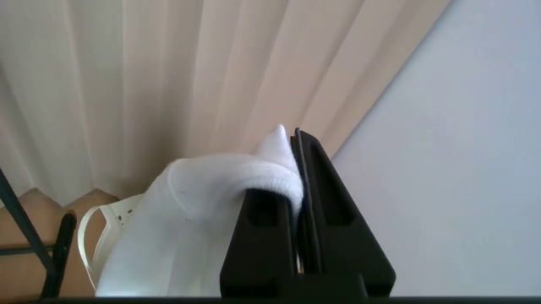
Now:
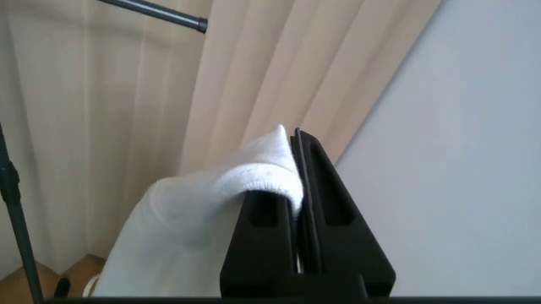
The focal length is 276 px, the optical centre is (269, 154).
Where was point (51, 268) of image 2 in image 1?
[54, 200]
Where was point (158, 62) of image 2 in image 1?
out of view
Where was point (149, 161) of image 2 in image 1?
[158, 57]
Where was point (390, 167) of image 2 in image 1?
[498, 62]
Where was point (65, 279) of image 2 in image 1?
[70, 215]
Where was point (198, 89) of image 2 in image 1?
out of view
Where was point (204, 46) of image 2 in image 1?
out of view
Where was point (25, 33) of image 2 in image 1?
out of view
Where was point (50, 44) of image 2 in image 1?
out of view
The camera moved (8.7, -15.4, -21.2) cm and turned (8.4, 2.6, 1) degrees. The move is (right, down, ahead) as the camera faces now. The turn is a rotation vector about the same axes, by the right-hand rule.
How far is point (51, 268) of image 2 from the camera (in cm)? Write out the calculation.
Same point in image 1: (54, 200)
Lens distortion: small
With the camera's turn undone = (54, 200) rotated by (-8.4, -2.6, -1) degrees = (25, 250)
Parallax in x = 25 - 51 = -26 px
Pixels from centre = 25 - 269 = -244 px
Depth = (focal length * move right - pixels from centre * move ahead) / parallax = (276 * 8.7 - (-244) * (-21.2)) / (-26) = (2401.2 - 5172.8) / (-26) = -2771.6 / (-26) = 106.6 cm
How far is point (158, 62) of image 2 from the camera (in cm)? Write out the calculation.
Same point in image 1: out of view, so can't triangulate
Depth: about 66.6 cm
